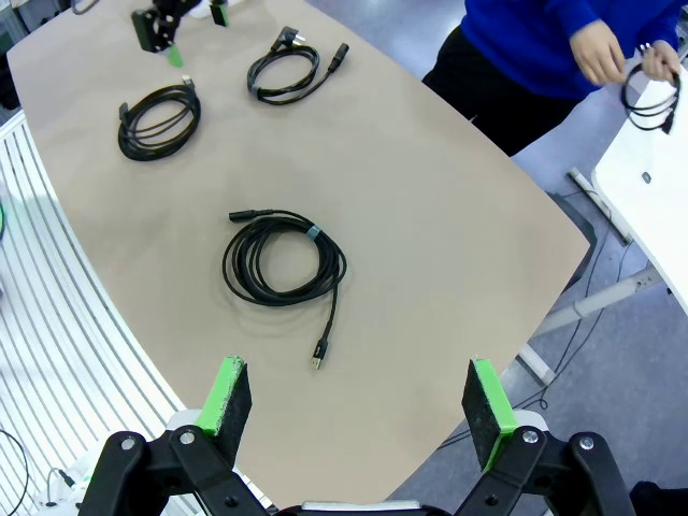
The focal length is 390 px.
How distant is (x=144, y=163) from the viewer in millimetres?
508

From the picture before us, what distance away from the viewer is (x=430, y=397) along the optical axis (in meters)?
0.444

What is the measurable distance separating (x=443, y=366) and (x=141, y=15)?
1.834ft

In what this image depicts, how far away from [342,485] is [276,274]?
265mm

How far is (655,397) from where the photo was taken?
1.400 m

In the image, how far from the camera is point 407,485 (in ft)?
4.016

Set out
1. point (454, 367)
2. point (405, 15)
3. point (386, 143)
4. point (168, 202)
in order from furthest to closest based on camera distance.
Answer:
point (405, 15) → point (386, 143) → point (168, 202) → point (454, 367)

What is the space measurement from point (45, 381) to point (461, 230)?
721 millimetres

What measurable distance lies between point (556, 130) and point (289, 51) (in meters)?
1.865

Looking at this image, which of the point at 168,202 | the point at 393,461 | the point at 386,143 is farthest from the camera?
the point at 386,143

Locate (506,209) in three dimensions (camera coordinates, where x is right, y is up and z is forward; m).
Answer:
(0.247, 0.086, 0.555)

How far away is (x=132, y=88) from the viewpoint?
0.557 m

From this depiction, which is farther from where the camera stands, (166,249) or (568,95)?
(568,95)

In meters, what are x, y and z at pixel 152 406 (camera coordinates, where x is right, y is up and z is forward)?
(-0.295, -0.217, 0.520)

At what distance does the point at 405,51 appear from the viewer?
1.942 meters

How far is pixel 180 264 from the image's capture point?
46.4 centimetres

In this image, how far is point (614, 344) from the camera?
1468 mm

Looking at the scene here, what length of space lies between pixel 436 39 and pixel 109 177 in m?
2.170

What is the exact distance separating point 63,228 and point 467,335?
710 mm

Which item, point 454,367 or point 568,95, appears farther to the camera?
point 568,95

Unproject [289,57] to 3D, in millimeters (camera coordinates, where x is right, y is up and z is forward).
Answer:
(-96, 365, 614)

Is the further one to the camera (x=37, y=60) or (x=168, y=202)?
(x=37, y=60)

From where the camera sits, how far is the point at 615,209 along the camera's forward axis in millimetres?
618
